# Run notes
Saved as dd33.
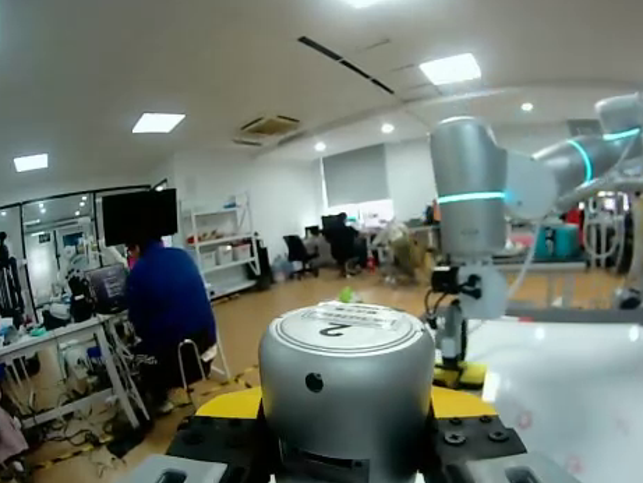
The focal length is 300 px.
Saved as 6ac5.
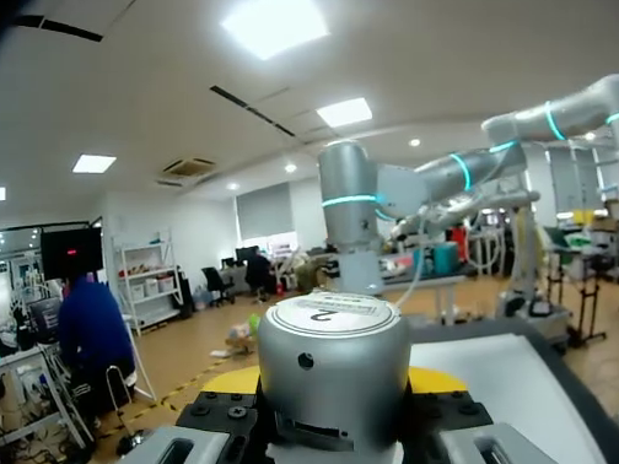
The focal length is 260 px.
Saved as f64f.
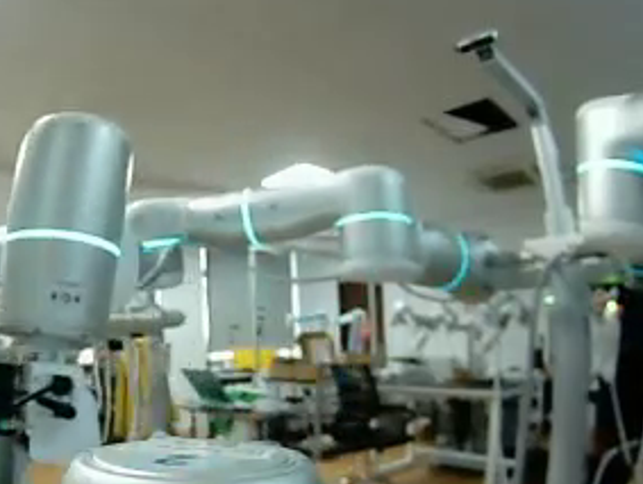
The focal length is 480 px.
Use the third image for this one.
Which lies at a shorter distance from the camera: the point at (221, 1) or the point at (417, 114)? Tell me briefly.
The point at (221, 1) is closer to the camera.
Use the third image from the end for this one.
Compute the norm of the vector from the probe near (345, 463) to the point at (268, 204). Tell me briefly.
Around 5.67 meters.
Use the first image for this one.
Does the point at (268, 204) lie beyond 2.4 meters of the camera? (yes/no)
Yes
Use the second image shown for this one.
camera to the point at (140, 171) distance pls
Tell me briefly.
3.49 meters from the camera.
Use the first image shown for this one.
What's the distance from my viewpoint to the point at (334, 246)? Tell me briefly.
About 5.60 meters.
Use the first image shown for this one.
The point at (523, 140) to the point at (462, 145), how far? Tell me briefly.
I'd say 5.05 meters.
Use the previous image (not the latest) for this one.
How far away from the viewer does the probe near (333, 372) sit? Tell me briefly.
Roughly 0.06 meters.
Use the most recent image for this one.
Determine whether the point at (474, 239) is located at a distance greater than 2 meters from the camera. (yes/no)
No
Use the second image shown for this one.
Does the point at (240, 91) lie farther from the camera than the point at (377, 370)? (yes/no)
Yes
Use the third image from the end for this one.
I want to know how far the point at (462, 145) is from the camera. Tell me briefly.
Maybe 0.34 meters.
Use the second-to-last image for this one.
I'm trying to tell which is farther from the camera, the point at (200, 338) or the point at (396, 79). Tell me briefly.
The point at (200, 338) is further.
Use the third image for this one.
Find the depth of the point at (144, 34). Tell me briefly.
It's about 2.25 meters away.
